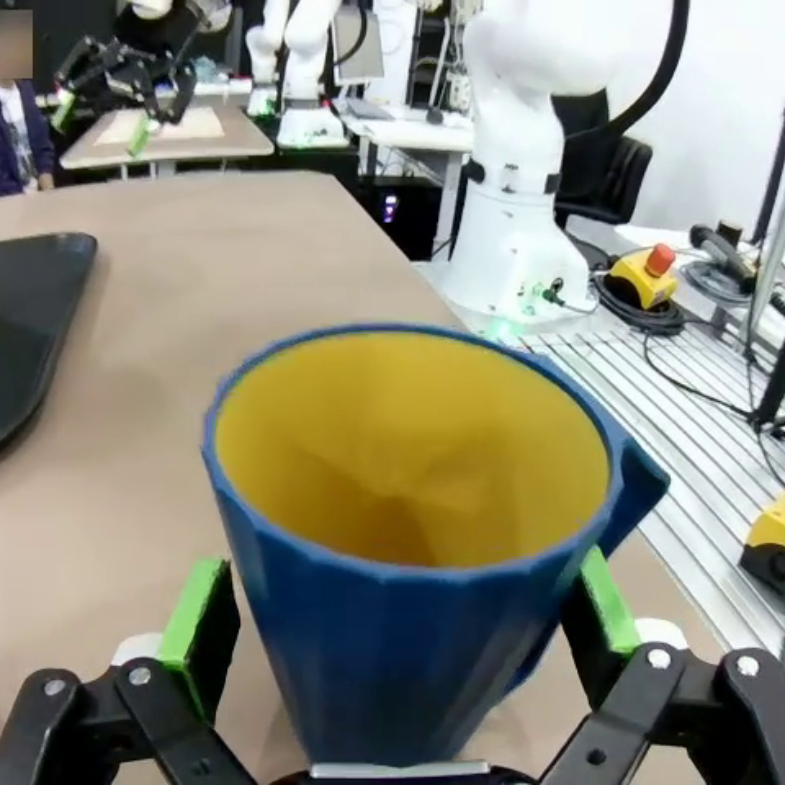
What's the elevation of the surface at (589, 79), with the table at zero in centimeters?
around 18.7 cm
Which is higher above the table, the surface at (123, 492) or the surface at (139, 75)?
the surface at (139, 75)
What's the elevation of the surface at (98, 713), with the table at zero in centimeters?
around 8.3 cm
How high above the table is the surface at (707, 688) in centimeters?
around 9.7 cm
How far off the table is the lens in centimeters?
around 18.0 cm
